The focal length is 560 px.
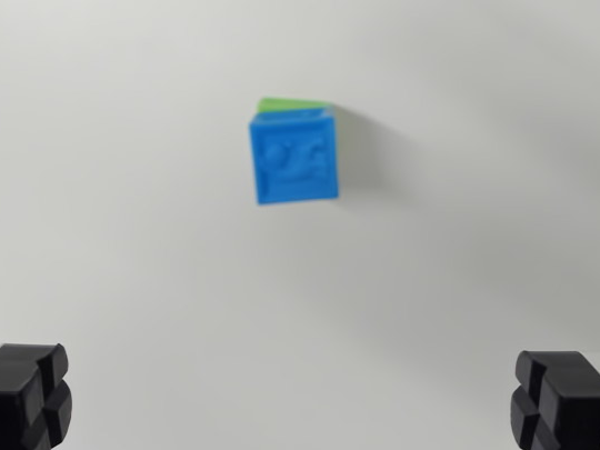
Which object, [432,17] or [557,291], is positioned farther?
[557,291]

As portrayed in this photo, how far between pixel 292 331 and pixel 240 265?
77mm

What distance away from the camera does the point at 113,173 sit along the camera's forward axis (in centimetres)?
46.3

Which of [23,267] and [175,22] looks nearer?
[175,22]

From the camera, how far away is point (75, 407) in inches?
20.57

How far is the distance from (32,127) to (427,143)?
317mm

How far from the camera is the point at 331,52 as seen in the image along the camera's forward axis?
0.44 metres

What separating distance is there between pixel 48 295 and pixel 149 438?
0.537 feet

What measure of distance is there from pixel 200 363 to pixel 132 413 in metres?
0.08

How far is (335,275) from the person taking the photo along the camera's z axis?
1.598 ft

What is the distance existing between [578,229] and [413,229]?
0.447 feet

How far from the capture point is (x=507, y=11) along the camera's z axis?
16.82 inches

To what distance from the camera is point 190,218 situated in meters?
0.47

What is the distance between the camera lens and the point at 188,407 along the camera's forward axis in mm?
523

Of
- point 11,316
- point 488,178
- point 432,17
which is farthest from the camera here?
point 11,316

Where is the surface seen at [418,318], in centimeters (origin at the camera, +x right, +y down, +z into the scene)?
(10.4, 8.2, 49.6)

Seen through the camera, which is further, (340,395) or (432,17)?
(340,395)

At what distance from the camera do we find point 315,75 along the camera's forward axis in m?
0.44

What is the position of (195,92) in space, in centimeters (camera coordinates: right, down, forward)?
(-8.3, -10.5, 44.5)

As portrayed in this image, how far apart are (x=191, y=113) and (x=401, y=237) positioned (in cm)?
20.1

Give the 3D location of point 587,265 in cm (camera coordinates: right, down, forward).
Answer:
(24.4, 3.4, 48.0)

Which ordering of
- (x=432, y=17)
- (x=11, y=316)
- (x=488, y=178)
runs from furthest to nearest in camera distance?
(x=11, y=316), (x=488, y=178), (x=432, y=17)

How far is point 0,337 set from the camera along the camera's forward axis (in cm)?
50.3
